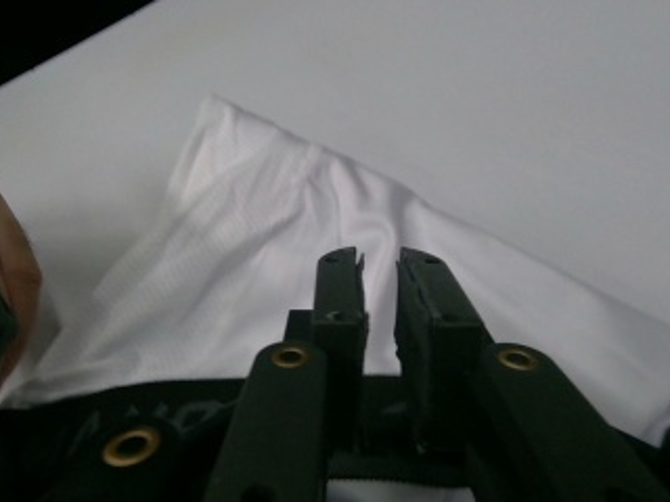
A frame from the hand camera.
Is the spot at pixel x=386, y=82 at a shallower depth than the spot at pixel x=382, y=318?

No.

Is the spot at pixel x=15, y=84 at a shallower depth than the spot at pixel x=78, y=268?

No.

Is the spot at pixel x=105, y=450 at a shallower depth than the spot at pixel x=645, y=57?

Yes.

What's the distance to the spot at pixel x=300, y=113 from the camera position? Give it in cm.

29.0 centimetres.

